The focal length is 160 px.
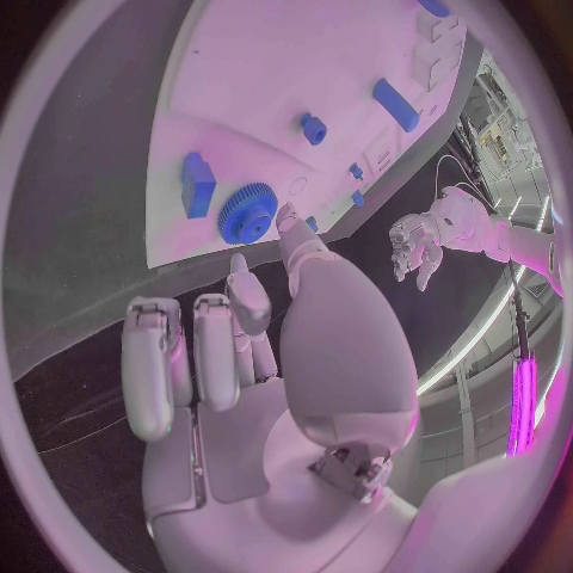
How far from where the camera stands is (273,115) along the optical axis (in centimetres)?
7.1

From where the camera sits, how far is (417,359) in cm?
89.2

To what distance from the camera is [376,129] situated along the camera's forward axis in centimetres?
14.2

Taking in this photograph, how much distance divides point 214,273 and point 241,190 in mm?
129

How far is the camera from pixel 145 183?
6.8 cm

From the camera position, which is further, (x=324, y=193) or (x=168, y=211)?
(x=324, y=193)

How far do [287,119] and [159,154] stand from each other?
7.5cm

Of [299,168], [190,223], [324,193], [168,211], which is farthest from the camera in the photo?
[324,193]

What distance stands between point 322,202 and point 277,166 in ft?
0.46

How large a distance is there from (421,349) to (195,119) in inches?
55.89

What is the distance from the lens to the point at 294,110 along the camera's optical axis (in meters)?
0.07

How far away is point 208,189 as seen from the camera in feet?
0.24

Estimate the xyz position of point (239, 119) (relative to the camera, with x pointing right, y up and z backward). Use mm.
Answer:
(-21, 68, -64)

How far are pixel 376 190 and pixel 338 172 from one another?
27.6cm

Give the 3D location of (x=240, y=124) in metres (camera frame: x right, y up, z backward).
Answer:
(-0.021, 0.068, -0.067)

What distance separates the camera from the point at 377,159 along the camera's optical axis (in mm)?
194

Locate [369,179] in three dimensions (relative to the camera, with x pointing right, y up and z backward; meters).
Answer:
(0.177, 0.171, -0.268)

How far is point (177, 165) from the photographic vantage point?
2.84 inches

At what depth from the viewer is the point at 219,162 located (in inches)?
3.53

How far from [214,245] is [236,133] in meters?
0.10

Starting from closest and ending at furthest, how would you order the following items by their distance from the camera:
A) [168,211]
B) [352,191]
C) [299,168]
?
[168,211] → [299,168] → [352,191]

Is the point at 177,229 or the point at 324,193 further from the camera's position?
the point at 324,193
